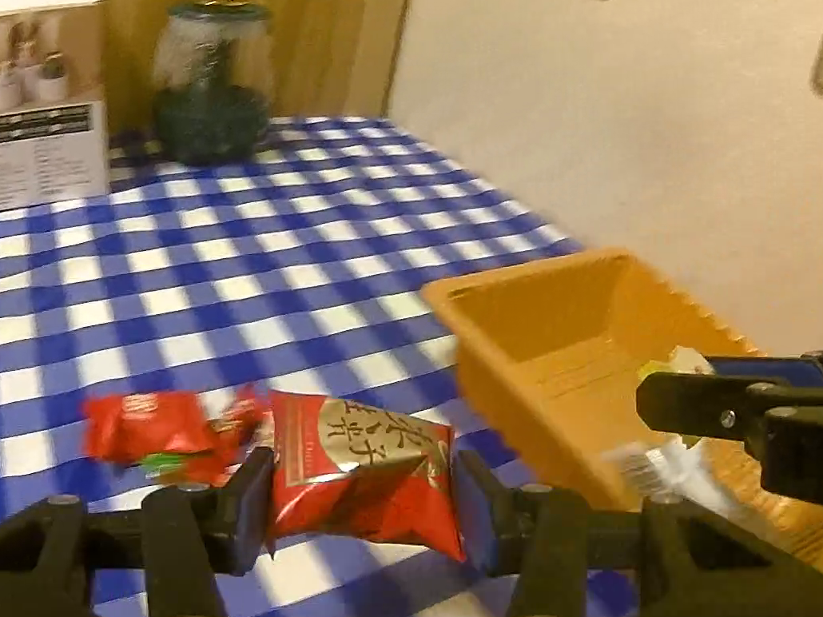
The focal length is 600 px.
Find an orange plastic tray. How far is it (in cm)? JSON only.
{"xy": [558, 339], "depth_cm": 42.7}
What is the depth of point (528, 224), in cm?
60.2
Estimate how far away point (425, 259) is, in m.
0.513
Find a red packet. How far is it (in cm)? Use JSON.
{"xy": [363, 472], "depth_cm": 13.6}
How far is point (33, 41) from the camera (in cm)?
39.9
